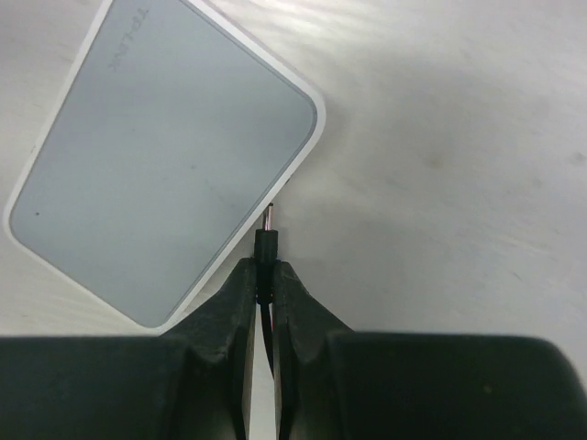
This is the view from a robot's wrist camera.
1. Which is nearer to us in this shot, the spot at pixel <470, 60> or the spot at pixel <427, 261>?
the spot at pixel <470, 60>
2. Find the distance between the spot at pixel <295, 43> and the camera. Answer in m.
0.123 metres
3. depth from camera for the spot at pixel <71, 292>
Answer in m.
0.164 metres
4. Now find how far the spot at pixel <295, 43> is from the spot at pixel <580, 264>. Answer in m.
0.122 metres
